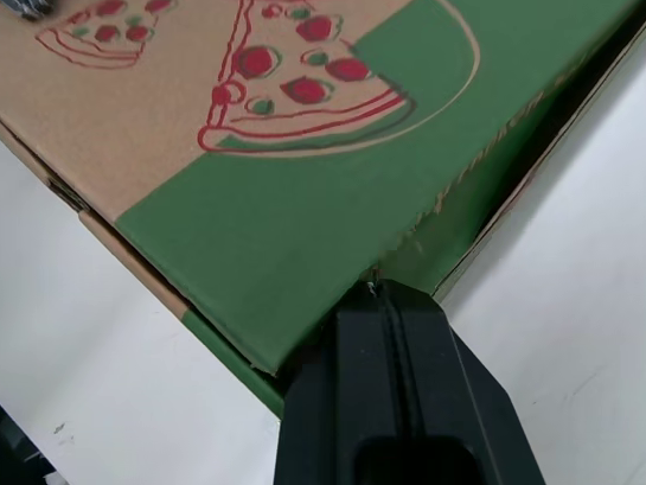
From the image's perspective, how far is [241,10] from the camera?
135 millimetres

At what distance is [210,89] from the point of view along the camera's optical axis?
0.117 m

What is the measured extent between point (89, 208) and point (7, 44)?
6.8 centimetres

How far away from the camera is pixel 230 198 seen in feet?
0.319

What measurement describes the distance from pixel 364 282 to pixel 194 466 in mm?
135

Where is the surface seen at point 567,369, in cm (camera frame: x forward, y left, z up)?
(15.5, -8.4, -4.4)

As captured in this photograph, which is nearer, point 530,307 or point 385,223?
point 385,223

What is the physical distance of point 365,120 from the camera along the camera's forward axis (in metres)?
0.107

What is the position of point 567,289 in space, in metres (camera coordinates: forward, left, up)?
(0.164, -0.088, -0.017)

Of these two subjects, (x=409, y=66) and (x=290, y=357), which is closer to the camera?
(x=290, y=357)

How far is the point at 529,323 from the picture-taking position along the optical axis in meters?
0.164

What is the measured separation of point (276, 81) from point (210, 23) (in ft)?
0.110

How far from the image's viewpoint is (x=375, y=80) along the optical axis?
115mm

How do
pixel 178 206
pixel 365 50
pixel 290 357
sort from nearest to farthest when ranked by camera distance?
1. pixel 290 357
2. pixel 178 206
3. pixel 365 50

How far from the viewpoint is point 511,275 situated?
0.170m

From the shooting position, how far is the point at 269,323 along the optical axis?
3.11 inches

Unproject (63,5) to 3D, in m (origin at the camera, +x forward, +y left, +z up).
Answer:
(0.142, 0.077, 0.071)

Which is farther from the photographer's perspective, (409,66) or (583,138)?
(583,138)

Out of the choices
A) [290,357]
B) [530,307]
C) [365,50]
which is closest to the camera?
[290,357]

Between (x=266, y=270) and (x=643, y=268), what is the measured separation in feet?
0.473

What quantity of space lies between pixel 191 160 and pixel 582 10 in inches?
4.43

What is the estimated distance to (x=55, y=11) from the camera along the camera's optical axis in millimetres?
141
